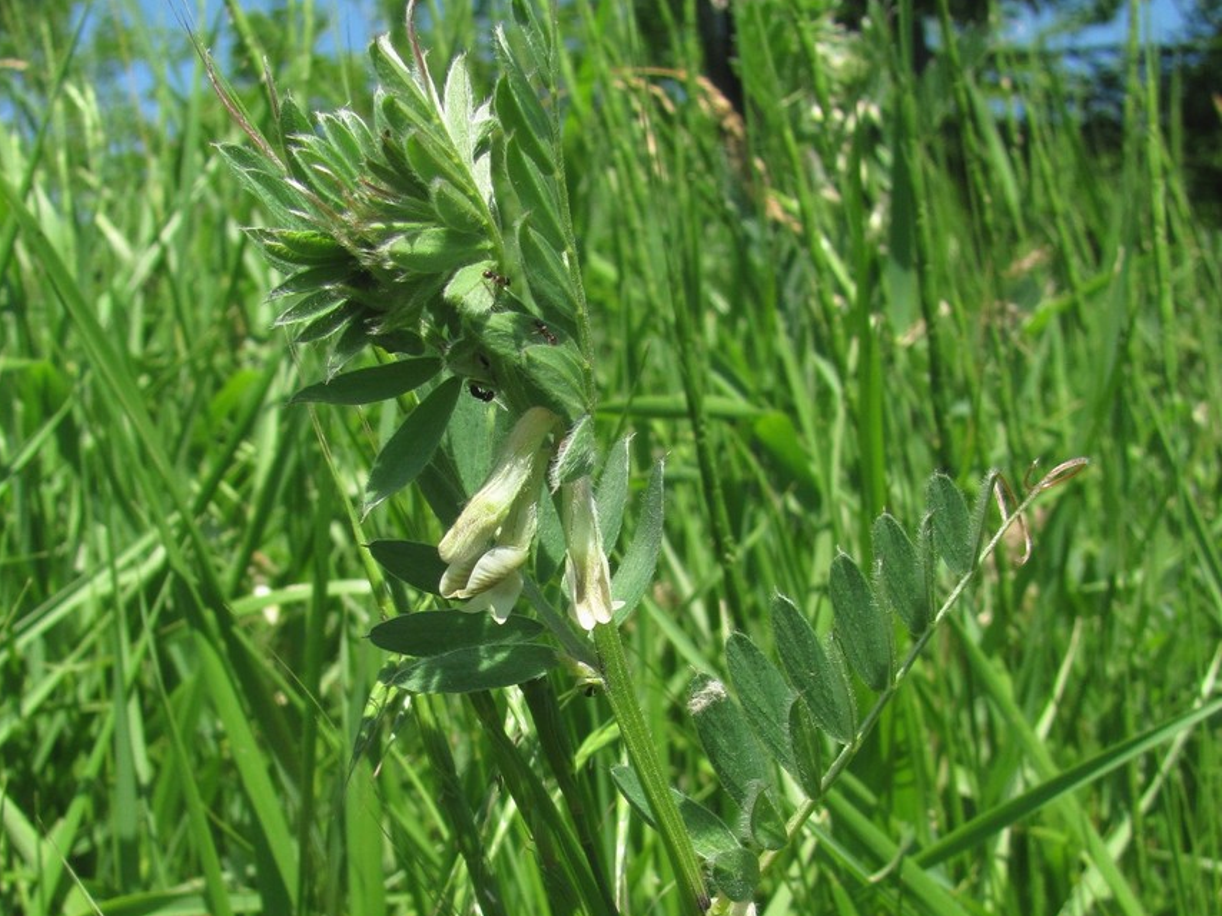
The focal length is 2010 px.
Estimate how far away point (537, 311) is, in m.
0.184
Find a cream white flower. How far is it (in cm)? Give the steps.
Position in the image: (498, 523)
Opposite edges: (467, 610), (540, 405)
Span in pixels = √((540 − 467)² + (610 − 405)²) = 218 px
True span ≈ 2.0 cm
Depth = focal length × true span / span in pixels = 2010 × 2.0 / 218 = 18.4 cm
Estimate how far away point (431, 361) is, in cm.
19.0
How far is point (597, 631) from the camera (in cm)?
18.8
